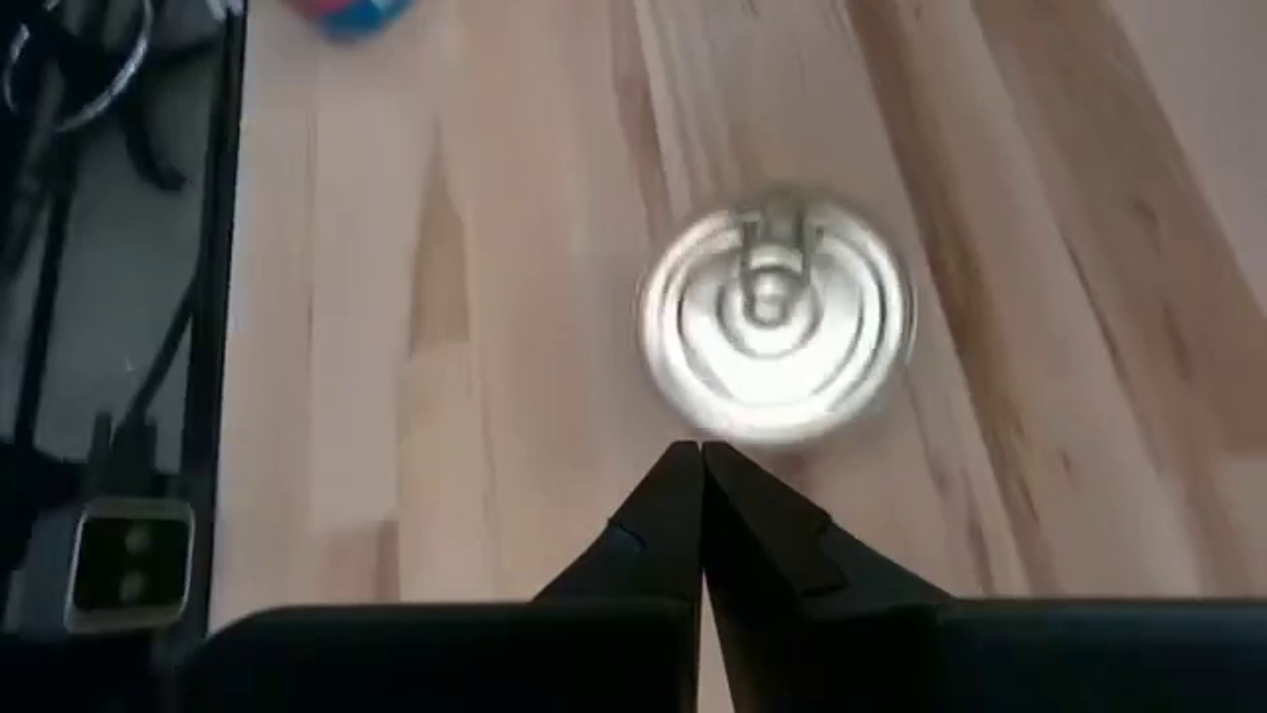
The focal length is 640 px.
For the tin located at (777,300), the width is 99mm.
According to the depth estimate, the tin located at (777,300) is 236mm from the camera.
